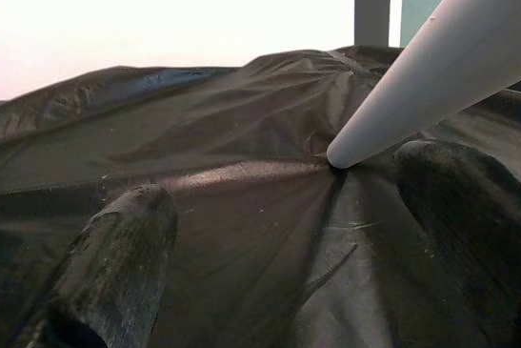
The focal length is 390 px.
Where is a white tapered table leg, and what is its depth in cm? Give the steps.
Location: (440, 51)
Edge pixels: (425, 22), (507, 87)
Size in pixels = √((507 − 425)² + (87 − 22)²) = 105 px
Real size ≈ 2.9 cm
Depth = focal length × real size / size in pixels = 390 × 2.9 / 105 = 10.8 cm
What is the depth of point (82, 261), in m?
0.066
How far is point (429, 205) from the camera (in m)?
0.087
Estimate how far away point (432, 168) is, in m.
0.086
